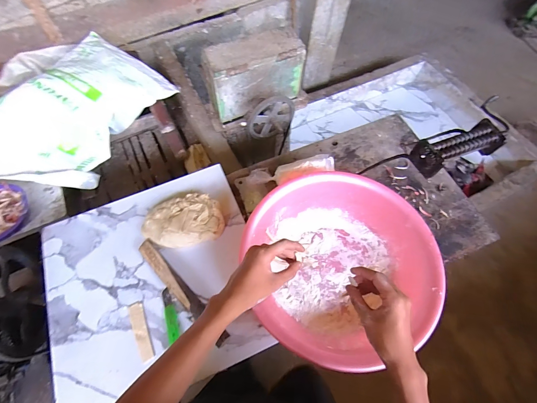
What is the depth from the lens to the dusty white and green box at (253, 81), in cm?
106.8
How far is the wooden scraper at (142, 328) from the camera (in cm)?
61.0
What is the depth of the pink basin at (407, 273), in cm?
64.6
